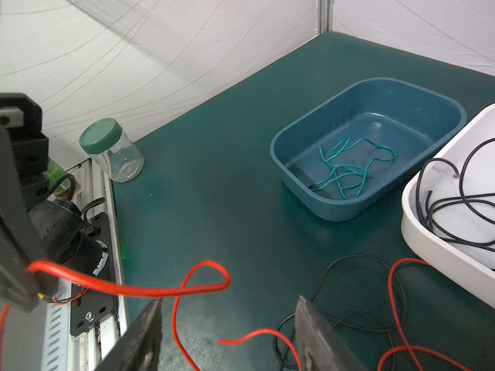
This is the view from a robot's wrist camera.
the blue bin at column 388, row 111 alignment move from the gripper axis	29 cm right / 1 cm up
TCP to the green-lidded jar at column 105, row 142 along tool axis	36 cm
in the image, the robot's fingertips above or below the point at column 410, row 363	above
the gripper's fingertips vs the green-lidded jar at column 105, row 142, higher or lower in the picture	lower
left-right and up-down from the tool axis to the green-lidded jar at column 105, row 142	23 cm left / 4 cm down
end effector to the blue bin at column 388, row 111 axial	34 cm
